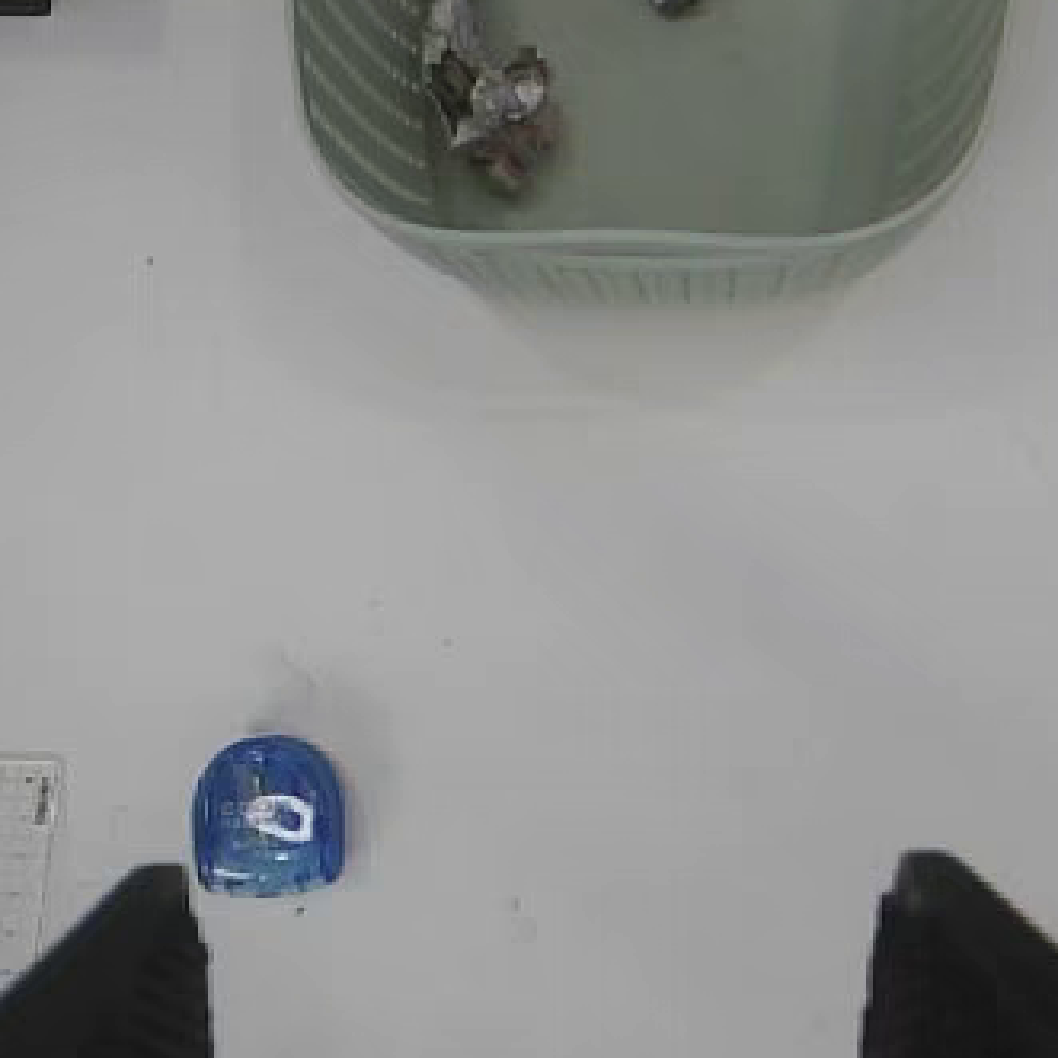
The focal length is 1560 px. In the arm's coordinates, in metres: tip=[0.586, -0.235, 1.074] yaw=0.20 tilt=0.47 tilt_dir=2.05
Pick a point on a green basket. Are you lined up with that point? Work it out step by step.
Green basket: at (762, 142)
Spot straight below the gripper: (666, 699)
Offset right in the image: about 0.027 m
Offset up in the image: about 0.147 m
Image right, in the arm's axes = (cos(yaw), sin(yaw)) = (cos(0.20), sin(0.20)) = (0.980, 0.199)
Image up, in the arm's axes = (-sin(yaw), cos(yaw)) = (-0.199, 0.980)
Move = offset right * image right + offset up * image up = 0.027 * (0.980, 0.199) + 0.147 * (-0.199, 0.980) = (-0.003, 0.149) m
Target = tip + move = (0.586, -0.235) + (-0.003, 0.149) = (0.583, -0.086) m
Length of the move = sqrt((-0.003)^2 + 0.149^2) = 0.149 m
Lined up (within 0.02 m)? 0.149 >= 0.02, so no
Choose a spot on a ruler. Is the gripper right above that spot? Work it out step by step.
Ruler: at (7, 794)
Spot straight below the gripper: (666, 699)
Offset right in the image: about -0.178 m
Offset up in the image: about -0.025 m
Image right, in the arm's axes = (cos(yaw), sin(yaw)) = (cos(0.20), sin(0.20)) = (0.980, 0.199)
Image up, in the arm's axes = (-sin(yaw), cos(yaw)) = (-0.199, 0.980)
Move = offset right * image right + offset up * image up = -0.178 * (0.980, 0.199) + (-0.025) * (-0.199, 0.980) = (-0.169, -0.060) m
Target = tip + move = (0.586, -0.235) + (-0.169, -0.060) = (0.417, -0.295) m
Length of the move = sqrt((-0.169)^2 + (-0.060)^2) = 0.179 m
Lined up (within 0.02 m)? 0.179 >= 0.02, so no
